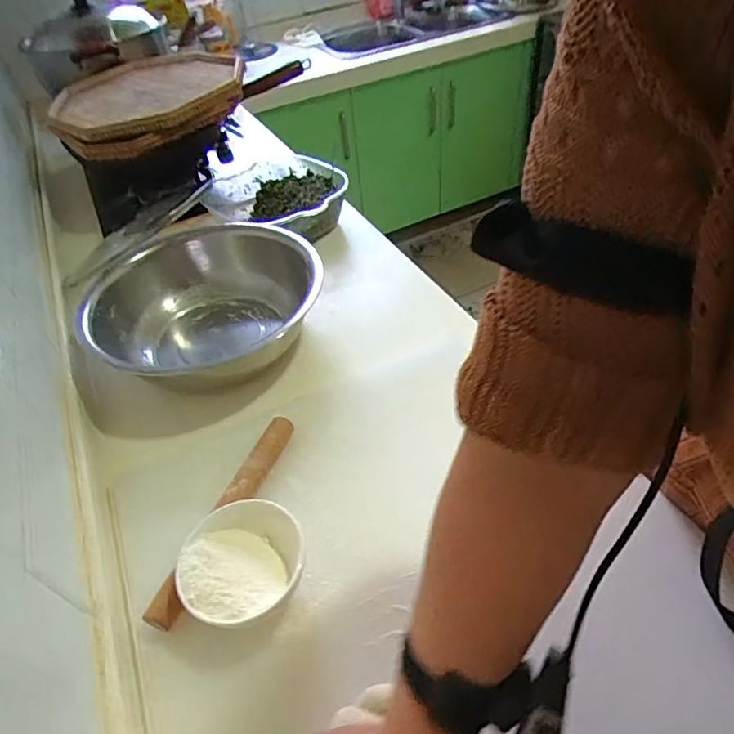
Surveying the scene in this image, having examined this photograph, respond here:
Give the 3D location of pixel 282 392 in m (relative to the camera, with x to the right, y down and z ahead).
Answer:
(-0.109, 0.033, 0.663)

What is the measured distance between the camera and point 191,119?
0.954 metres

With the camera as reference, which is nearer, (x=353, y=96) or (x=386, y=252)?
(x=386, y=252)

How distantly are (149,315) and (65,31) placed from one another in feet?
3.338

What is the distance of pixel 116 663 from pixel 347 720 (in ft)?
0.669

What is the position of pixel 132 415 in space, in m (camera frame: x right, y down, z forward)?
(-0.315, 0.065, 0.693)

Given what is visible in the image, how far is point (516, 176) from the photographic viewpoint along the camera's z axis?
7.860ft

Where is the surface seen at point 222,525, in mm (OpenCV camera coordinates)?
(-141, 155, 505)

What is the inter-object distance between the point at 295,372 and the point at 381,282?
0.252 meters

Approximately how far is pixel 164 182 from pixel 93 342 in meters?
0.617

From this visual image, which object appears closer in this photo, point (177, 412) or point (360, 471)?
point (360, 471)

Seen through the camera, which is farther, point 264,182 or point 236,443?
point 264,182

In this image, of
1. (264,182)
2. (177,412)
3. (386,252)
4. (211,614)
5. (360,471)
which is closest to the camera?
(211,614)

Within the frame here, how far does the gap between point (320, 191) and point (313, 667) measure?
30.15 inches

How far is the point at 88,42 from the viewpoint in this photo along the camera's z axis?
4.157 ft

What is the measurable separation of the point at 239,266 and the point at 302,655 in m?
0.577

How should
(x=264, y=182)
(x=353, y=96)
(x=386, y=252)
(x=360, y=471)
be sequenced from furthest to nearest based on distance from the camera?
(x=353, y=96), (x=264, y=182), (x=386, y=252), (x=360, y=471)

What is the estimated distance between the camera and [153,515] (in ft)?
1.793

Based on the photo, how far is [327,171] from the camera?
980mm

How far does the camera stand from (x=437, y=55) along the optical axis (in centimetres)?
175.3

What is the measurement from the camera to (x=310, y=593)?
485mm

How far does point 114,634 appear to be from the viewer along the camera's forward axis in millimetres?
458

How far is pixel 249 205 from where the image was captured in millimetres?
1048
